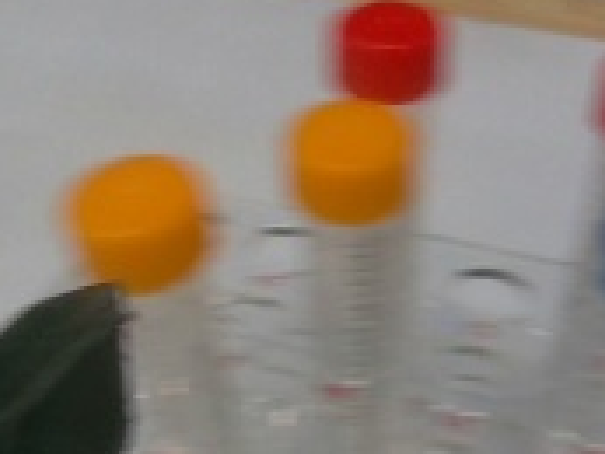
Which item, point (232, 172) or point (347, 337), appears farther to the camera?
point (232, 172)

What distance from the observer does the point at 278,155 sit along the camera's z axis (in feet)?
1.078

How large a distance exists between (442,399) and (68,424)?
16.8 cm

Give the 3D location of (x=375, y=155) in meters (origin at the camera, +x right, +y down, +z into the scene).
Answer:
(0.011, -0.011, 0.115)

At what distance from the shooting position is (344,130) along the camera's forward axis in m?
0.119

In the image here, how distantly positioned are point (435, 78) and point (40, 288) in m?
0.187

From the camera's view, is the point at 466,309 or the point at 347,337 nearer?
the point at 347,337

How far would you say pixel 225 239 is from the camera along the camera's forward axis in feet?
0.946

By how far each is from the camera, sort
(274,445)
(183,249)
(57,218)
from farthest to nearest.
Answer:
(57,218)
(274,445)
(183,249)

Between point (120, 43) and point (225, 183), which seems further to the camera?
point (120, 43)

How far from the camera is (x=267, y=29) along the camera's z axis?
419 mm

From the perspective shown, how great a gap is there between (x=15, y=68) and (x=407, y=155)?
331 millimetres

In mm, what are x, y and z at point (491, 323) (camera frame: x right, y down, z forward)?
(63, 32, 248)

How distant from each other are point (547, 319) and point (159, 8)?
296 mm

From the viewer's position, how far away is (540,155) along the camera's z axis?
31.9 centimetres

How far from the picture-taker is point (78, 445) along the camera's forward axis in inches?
2.92

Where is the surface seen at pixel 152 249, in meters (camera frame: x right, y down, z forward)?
(-0.020, 0.003, 0.106)

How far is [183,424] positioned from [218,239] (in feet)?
0.521

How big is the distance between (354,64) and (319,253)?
0.108 feet

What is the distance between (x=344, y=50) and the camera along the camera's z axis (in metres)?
0.132

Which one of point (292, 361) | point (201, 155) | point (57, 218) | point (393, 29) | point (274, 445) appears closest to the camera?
point (393, 29)

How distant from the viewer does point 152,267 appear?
0.107 meters

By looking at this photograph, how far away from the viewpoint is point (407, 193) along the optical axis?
0.120 metres
